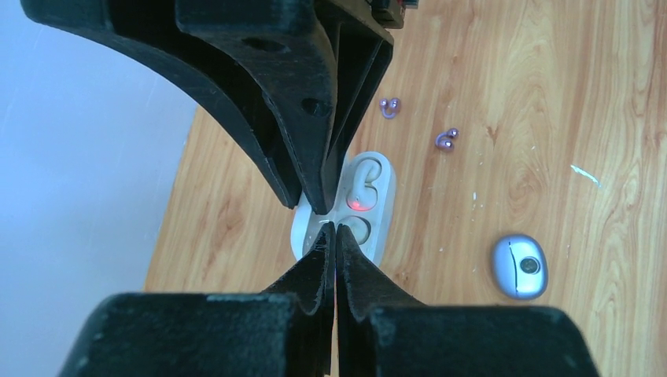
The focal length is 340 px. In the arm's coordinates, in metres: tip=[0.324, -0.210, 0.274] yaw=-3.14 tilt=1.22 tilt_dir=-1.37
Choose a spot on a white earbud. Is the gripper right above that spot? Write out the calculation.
White earbud: at (362, 194)
Going straight down, the gripper lands at: (448, 265)
Error right in the picture ≈ 0.006 m, after correcting for the viewing angle (in raw pixels, the point is left of the landing spot)
Error up in the picture ≈ 0.020 m
Picture right, in the arm's axes = (cos(yaw), sin(yaw)) = (cos(-3.14), sin(-3.14)) = (-1.000, -0.002)
Picture up, in the arm's axes = (-sin(yaw), cos(yaw)) = (0.002, -1.000)
Move = error right · picture right + error up · picture up = 0.006 · (-1.000, -0.002) + 0.020 · (0.002, -1.000) = (-0.006, -0.020) m
Target = tip + move = (0.324, -0.210) + (-0.006, -0.020) = (0.318, -0.230) m
Length of the move = √((-0.006)² + (-0.020)²) = 0.021 m
Lined up (within 0.02 m)? 0.021 ≥ 0.02, so no
